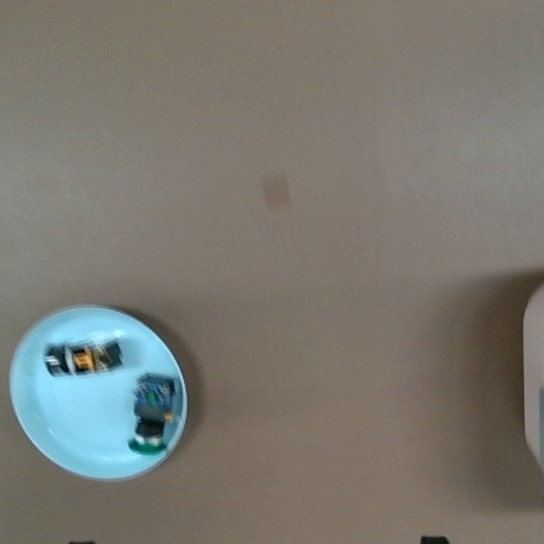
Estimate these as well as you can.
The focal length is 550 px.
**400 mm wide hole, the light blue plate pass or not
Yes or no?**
yes

